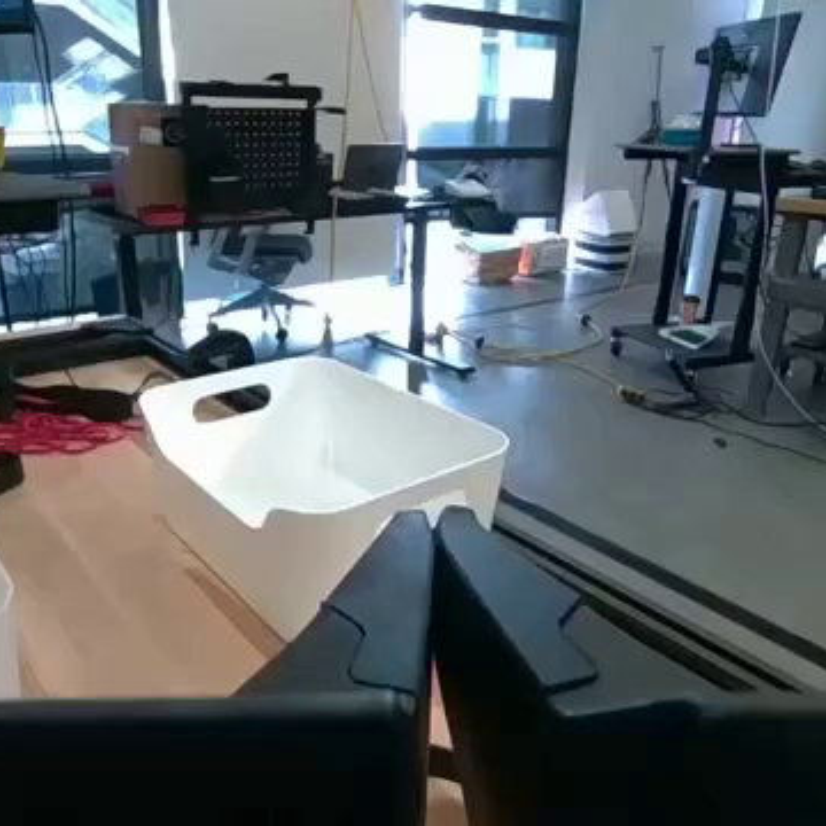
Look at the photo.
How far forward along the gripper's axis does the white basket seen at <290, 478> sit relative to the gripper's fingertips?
37.1cm
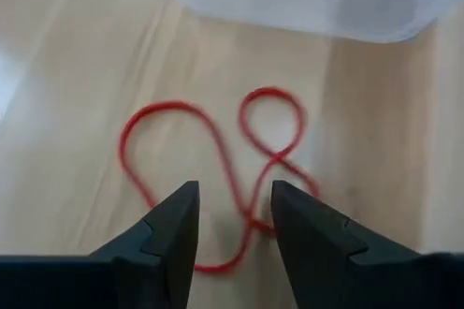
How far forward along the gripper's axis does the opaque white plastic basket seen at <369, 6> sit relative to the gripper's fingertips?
5.9cm
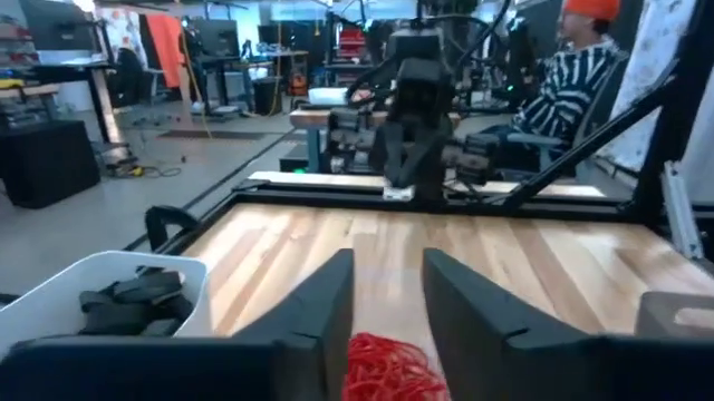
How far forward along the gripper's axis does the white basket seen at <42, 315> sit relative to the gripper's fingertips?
16.6cm
